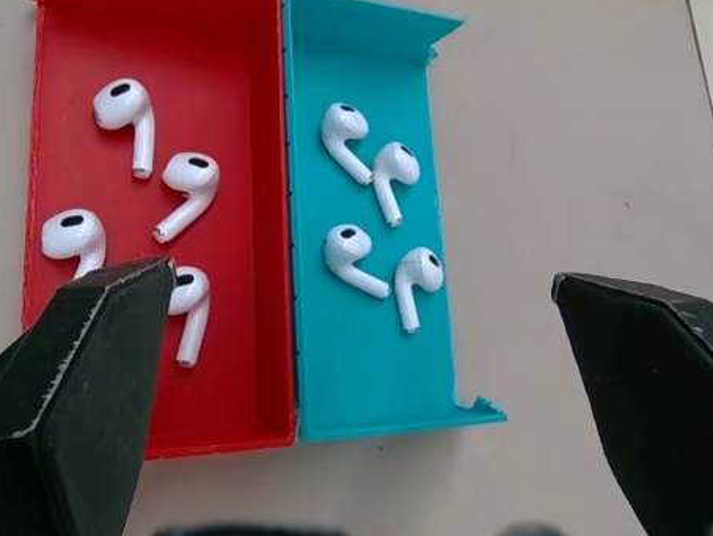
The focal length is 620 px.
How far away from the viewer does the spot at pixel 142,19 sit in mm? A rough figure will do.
206 mm.

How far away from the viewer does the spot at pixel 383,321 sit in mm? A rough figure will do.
230 mm.

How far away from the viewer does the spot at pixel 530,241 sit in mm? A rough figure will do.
275 mm.

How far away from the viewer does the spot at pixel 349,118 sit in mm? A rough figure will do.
228 mm.

